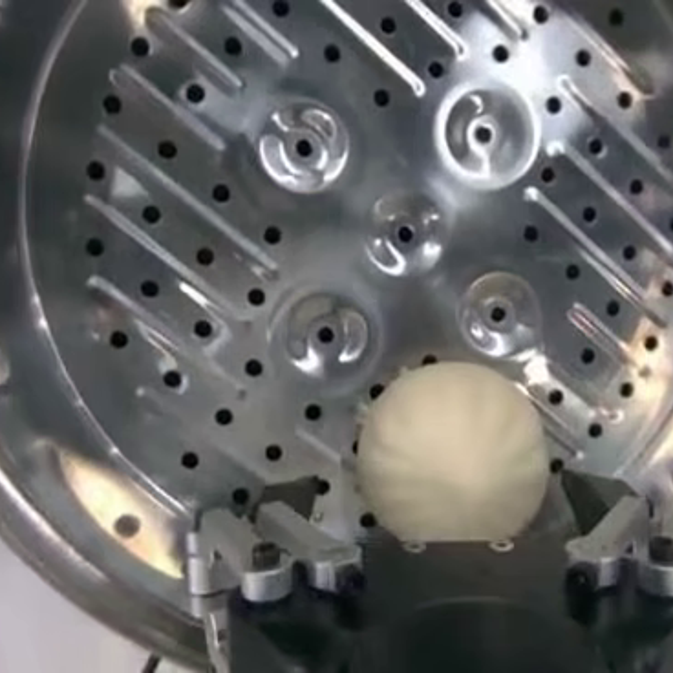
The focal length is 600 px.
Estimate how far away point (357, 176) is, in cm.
23.4
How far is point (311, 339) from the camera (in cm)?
24.1
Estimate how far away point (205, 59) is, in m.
0.22
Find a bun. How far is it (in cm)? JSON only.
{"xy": [448, 448], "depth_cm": 21.1}
